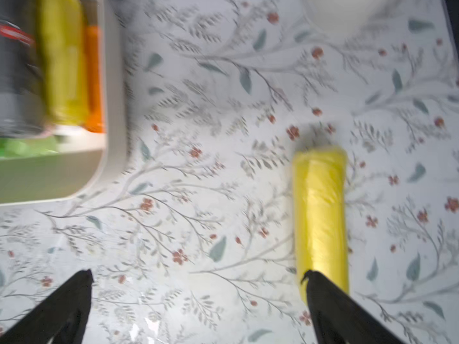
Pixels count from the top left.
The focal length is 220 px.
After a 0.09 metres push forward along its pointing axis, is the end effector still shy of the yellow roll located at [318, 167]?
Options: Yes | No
Yes
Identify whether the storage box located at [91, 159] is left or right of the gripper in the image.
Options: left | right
left
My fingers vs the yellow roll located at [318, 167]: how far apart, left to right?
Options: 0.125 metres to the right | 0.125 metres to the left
0.125 metres to the right
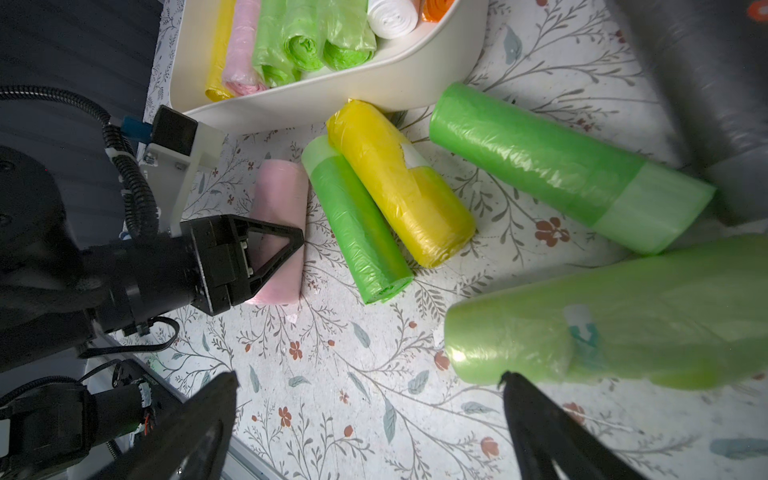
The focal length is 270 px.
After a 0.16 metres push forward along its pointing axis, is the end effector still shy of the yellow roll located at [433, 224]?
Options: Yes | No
No
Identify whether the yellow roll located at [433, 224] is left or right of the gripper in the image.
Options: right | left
right
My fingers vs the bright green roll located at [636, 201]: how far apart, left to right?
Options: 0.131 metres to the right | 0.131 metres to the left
0.131 metres to the right
